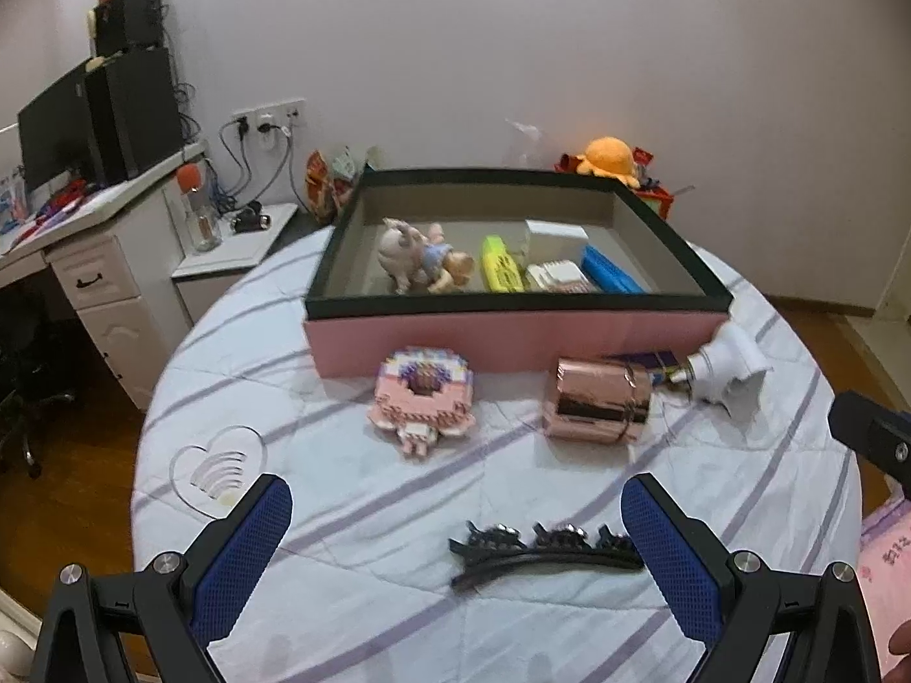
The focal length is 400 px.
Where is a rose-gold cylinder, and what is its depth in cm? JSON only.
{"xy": [593, 401], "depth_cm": 19.3}
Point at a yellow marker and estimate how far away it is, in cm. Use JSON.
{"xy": [500, 267], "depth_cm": 31.1}
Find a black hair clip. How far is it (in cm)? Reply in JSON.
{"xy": [493, 551], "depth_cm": 16.3}
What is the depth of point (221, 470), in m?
0.191
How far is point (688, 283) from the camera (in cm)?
27.6
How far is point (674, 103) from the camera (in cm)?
95.8
